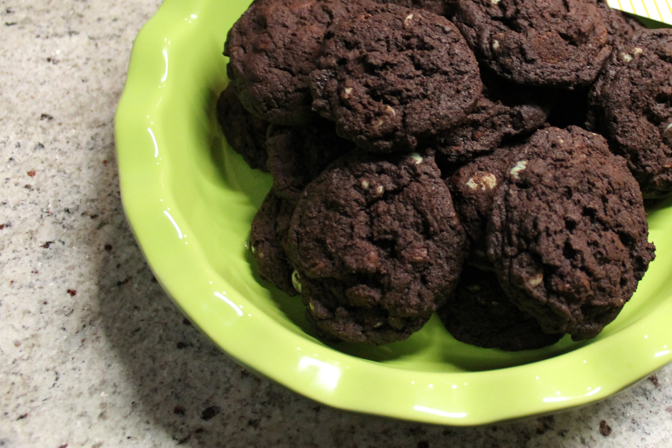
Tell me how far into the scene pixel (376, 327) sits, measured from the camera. 30.7 cm
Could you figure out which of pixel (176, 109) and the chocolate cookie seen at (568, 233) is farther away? pixel (176, 109)
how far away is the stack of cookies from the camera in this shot 31.2 cm
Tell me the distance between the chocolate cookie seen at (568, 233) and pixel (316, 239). 9.1 cm
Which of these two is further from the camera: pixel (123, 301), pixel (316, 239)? pixel (123, 301)
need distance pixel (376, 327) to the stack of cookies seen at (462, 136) 7.7 cm
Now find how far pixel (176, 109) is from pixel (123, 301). 8.8 cm
